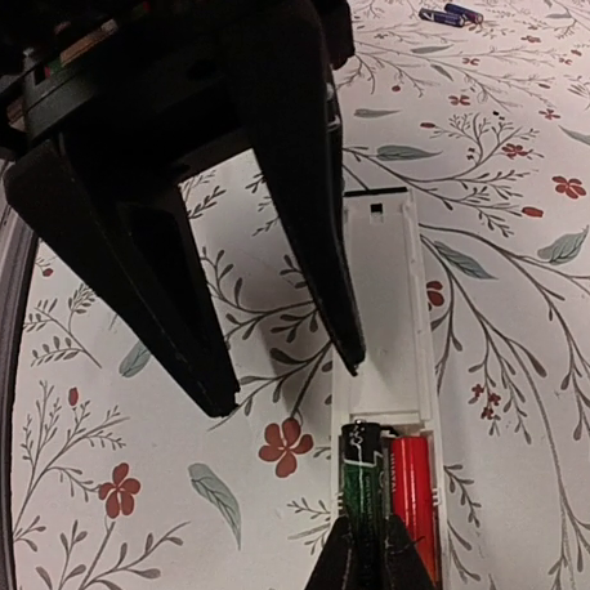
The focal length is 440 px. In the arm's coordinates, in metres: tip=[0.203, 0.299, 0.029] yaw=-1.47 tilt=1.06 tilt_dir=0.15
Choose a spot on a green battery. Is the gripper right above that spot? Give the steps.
Green battery: at (363, 466)
Going straight down, the gripper lands at: (366, 530)
Gap right in the picture ≈ 0.001 m
Gap up in the picture ≈ 0.016 m
Picture right, in the arm's axes = (cos(yaw), sin(yaw)) = (cos(-1.47), sin(-1.47)) = (0.101, -0.995)
Picture up, in the arm's axes = (-sin(yaw), cos(yaw)) = (0.995, 0.101)
Move = gap right × picture right + gap up × picture up = 0.001 × (0.101, -0.995) + 0.016 × (0.995, 0.101) = (0.016, 0.001) m
New position = tip + move = (0.203, 0.299) + (0.016, 0.001) = (0.219, 0.300) m
Length of the move = √(0.016² + 0.001²) = 0.016 m
Lined up (within 0.02 m)? 0.016 < 0.02, so yes
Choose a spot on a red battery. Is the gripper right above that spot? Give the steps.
Red battery: at (409, 450)
Going straight down, the gripper lands at: (366, 530)
Gap right in the picture ≈ 0.011 m
Gap up in the picture ≈ 0.020 m
Picture right, in the arm's axes = (cos(yaw), sin(yaw)) = (cos(-1.47), sin(-1.47)) = (0.101, -0.995)
Picture up, in the arm's axes = (-sin(yaw), cos(yaw)) = (0.995, 0.101)
Move = gap right × picture right + gap up × picture up = 0.011 × (0.101, -0.995) + 0.020 × (0.995, 0.101) = (0.021, -0.009) m
New position = tip + move = (0.203, 0.299) + (0.021, -0.009) = (0.224, 0.290) m
Length of the move = √(0.021² + (-0.009)²) = 0.023 m
Lined up (within 0.02 m)? 0.023 ≥ 0.02, so no
